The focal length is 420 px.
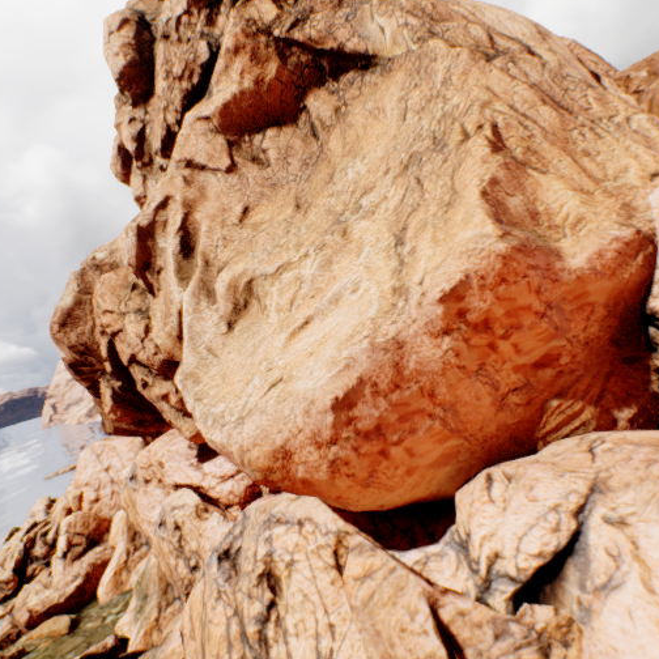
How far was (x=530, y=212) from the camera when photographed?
10.2 m

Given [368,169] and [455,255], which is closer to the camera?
[455,255]

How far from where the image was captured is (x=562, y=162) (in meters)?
11.4

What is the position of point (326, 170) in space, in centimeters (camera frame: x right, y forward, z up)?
(-17, 1400, 533)

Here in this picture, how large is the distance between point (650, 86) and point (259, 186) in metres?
15.5

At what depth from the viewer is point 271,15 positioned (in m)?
15.5

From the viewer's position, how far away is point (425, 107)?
12.9 metres

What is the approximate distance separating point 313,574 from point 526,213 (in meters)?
10.1

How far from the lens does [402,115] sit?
13.2 meters

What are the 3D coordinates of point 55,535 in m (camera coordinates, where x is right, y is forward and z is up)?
(-26.56, 38.51, -19.89)

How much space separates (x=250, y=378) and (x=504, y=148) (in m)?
8.59

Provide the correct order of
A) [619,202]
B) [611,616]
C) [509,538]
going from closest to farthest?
[611,616] < [509,538] < [619,202]

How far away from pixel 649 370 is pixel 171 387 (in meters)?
14.8

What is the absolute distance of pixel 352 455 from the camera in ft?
28.1

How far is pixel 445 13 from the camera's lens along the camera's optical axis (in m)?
17.0

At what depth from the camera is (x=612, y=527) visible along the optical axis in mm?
7415

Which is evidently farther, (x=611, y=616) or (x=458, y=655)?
(x=458, y=655)

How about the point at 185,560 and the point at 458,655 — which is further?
the point at 185,560

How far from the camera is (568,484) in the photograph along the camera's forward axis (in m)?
8.18

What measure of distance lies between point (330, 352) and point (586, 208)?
23.8ft

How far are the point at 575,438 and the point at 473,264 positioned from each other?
4774 millimetres

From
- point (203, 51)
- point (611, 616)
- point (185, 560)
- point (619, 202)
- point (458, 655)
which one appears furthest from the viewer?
point (185, 560)

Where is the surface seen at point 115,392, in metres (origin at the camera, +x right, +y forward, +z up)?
(-9.92, 18.56, -2.92)
